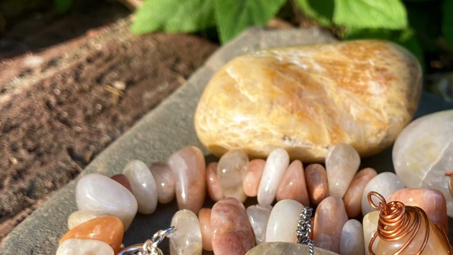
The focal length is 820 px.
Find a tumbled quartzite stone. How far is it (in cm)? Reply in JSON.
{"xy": [311, 99], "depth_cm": 22.2}
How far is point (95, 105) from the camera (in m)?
0.27
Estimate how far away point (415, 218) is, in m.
0.18
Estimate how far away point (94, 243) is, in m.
0.20
